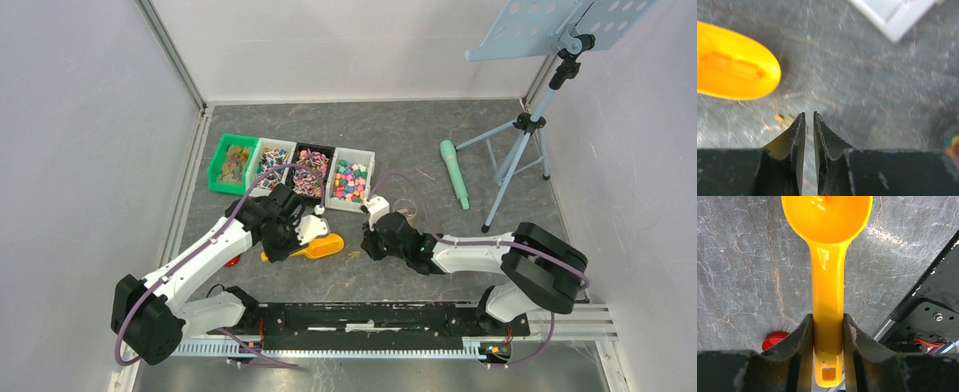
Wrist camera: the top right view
From the fingertips, how far forward (along the gripper axis) is the orange scoop at [706, 58]? (in metres)
Answer: 0.058
Tell me the sideways distance I'd have to cover to line up with the orange scoop at [706, 58]. (in metres) Count right as positive.
Answer: -0.101
